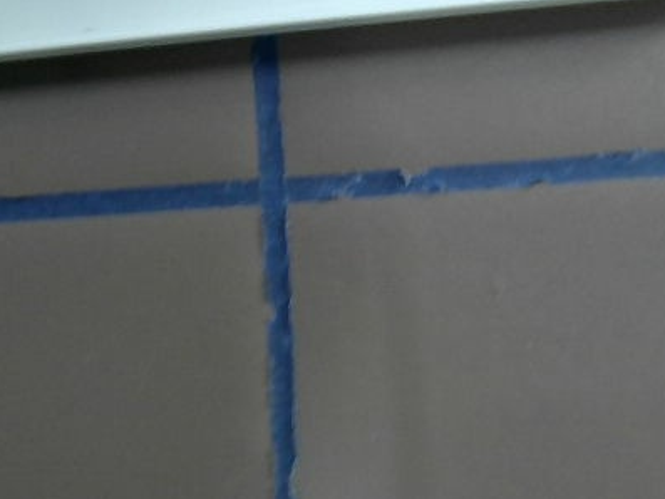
Prompt: What's the as-the-crow-flies distance from the spot at column 290, row 292 to the spot at column 139, row 118?
A: 0.088 meters
B: 0.147 meters
Response: A: 0.088 meters

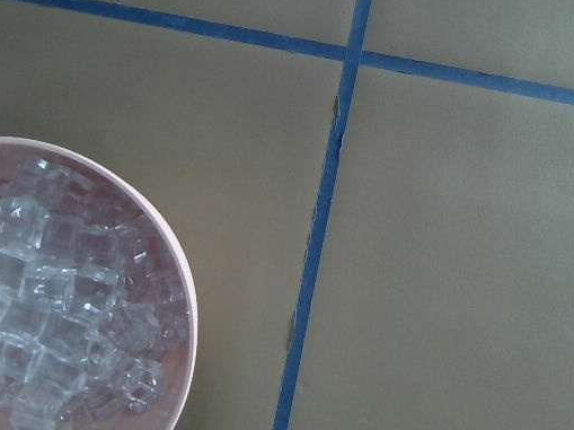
Prompt: What's the as-the-crow-flies distance from the spot at column 240, row 94 to the spot at column 190, row 296?
A: 0.048 meters
B: 0.154 meters
C: 0.086 meters
D: 0.275 meters
Response: B: 0.154 meters

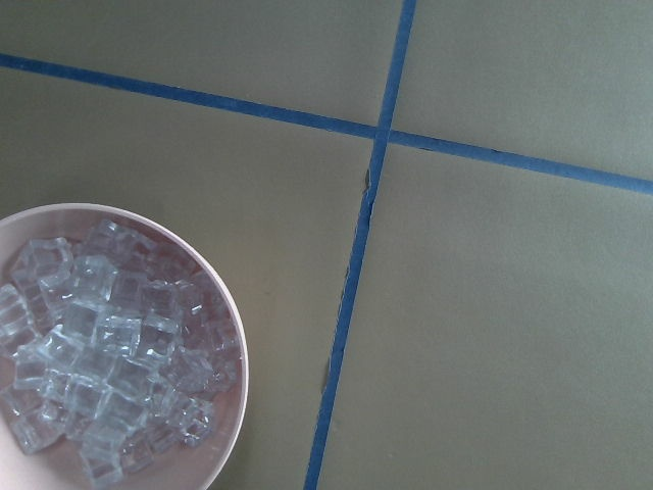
Prompt: What's the as-the-crow-flies distance from the spot at column 237, row 385 to the spot at column 98, row 460?
A: 0.103 meters
B: 0.164 meters
Response: A: 0.103 meters

